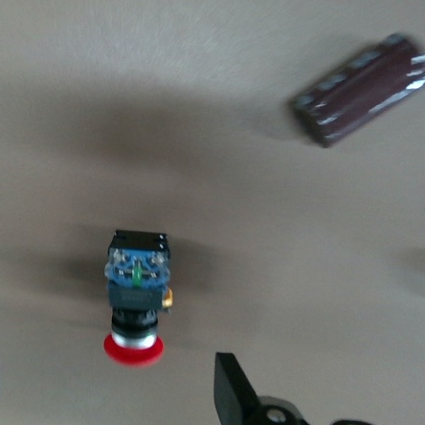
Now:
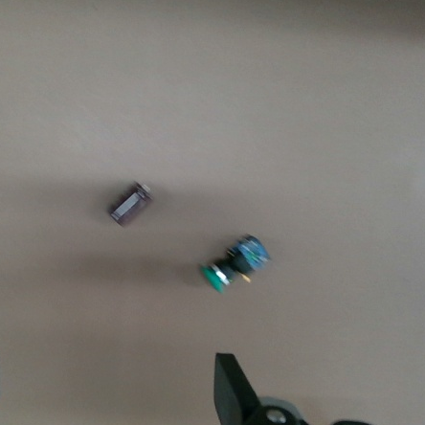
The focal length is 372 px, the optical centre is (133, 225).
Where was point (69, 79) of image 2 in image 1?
out of view
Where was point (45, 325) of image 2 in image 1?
[105, 327]
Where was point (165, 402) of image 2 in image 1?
out of view
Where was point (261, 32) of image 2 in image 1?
out of view
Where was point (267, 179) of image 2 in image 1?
out of view
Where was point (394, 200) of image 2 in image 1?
out of view
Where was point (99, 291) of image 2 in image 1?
[224, 280]
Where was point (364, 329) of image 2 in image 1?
out of view
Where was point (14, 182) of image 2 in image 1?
[80, 8]
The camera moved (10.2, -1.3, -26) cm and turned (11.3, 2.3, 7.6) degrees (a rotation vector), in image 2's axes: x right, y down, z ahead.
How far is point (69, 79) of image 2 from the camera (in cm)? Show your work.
Same point in image 1: out of view, so can't triangulate
Estimated depth ≈ 44.3 cm
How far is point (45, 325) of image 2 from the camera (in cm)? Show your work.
Same point in image 1: (105, 327)
Lens distortion: small
Corrected for the turn = (105, 327) rotated by (-11.3, -2.3, -7.6) degrees = (107, 416)
Disparity in y = 416 − 325 = 91 px
Pixels from centre = 416 − 225 = 191 px
Depth = (focal length × move down − pixels from centre × move ahead) / disparity = (372 × (-1.3) − 191 × (-26)) / 91 = (-483.6 − (-4966)) / 91 = 4482.4 / 91 = 49.3 cm
